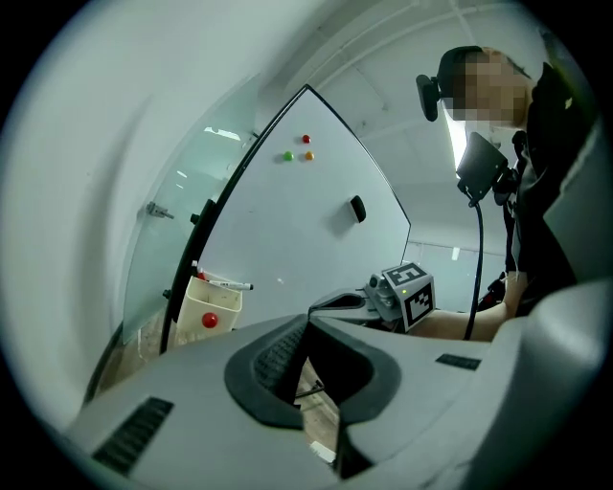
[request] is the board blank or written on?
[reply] blank, no writing visible
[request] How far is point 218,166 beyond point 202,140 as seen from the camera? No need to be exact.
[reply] 44 centimetres.
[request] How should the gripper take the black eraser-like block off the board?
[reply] Grip it by its sides and pull it straight away from the board without scraping the surface.
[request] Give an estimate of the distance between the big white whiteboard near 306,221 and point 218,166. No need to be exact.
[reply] 142 centimetres.
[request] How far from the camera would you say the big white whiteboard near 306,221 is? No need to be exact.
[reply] 46 centimetres.
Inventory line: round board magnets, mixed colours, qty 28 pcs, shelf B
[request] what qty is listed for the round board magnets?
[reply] 28 pcs
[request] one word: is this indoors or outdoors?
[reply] indoors
